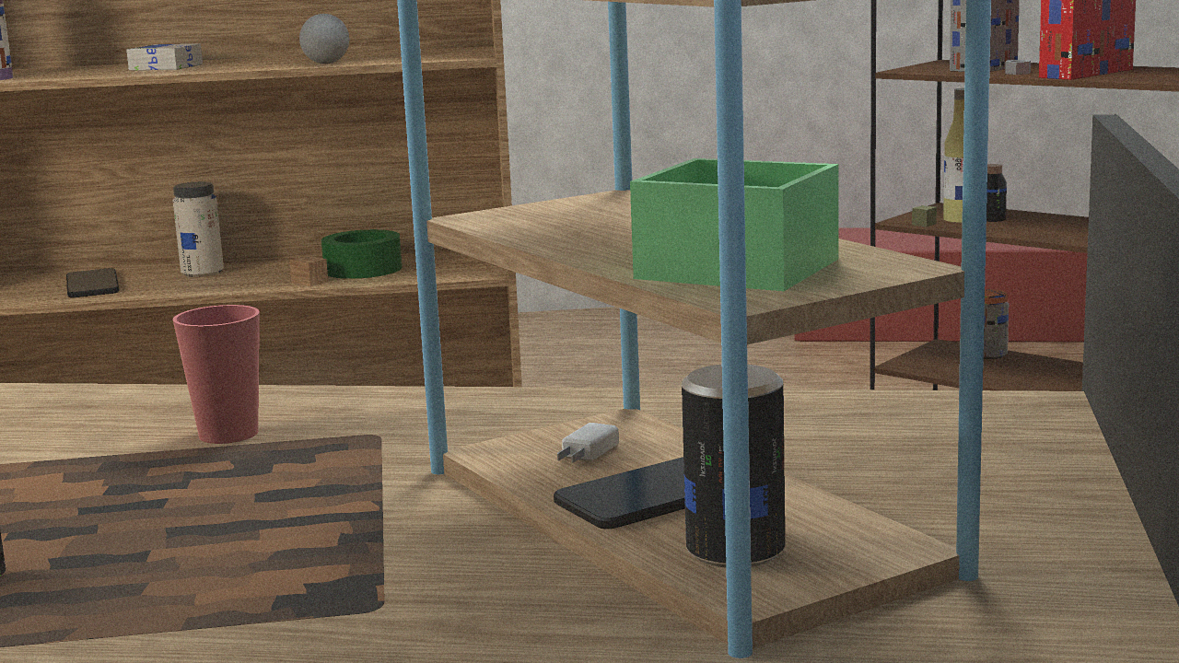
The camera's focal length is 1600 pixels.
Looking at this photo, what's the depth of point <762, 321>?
0.925 metres
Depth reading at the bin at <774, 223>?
0.963 metres
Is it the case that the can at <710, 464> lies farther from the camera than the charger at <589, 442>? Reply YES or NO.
NO
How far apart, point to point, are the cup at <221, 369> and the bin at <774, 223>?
0.596 metres
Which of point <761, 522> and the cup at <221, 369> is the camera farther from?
the cup at <221, 369>
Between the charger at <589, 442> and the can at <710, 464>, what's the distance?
0.238 metres
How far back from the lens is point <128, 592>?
1.092 metres
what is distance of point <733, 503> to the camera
0.935 metres
